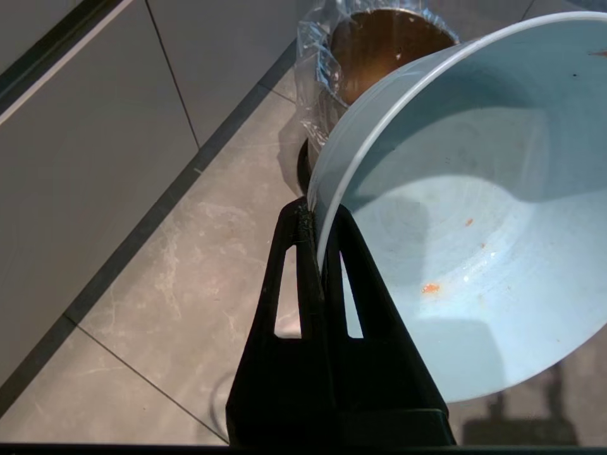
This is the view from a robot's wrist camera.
Say the depth of the point at 85,383. -> 25 inches
distance camera the point at 436,26 -> 23 inches
checking depth order, the trash bin at 373,44 or the point at 101,91 nearer the camera? -> The point at 101,91
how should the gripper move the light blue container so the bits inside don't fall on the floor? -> keep a firm hold on the rim and move it slowly, without tipping it until it's over the place you want to empty it.
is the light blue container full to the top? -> no, it's nearly empty, with just a few small orange-red bits inside.
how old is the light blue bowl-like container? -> i can't tell its age from the photo.
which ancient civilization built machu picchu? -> the inca built machu picchu in the 15th century.
